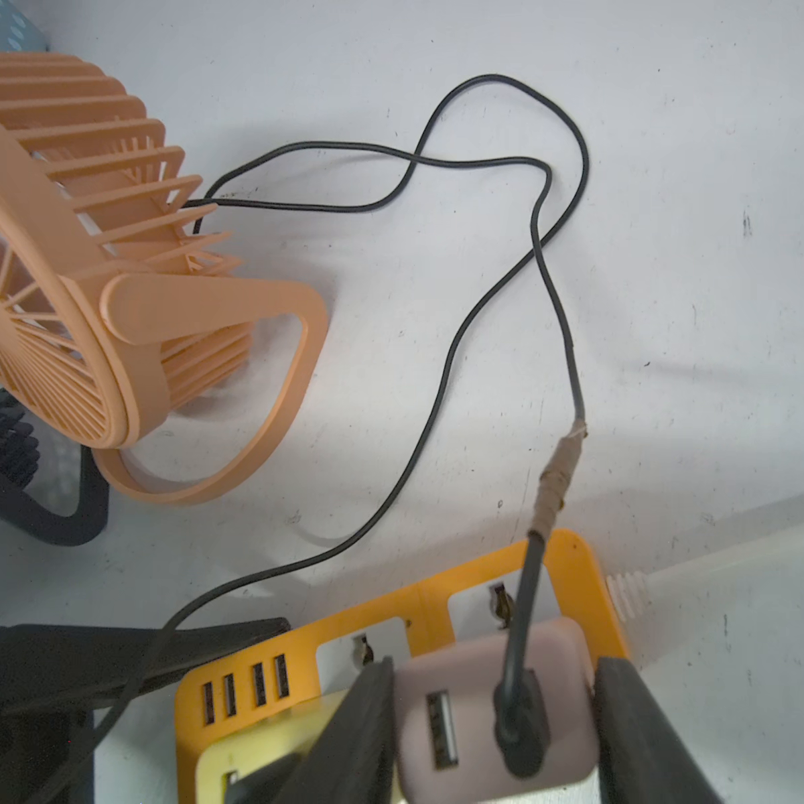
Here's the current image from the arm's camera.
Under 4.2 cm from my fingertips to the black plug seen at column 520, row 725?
Yes.
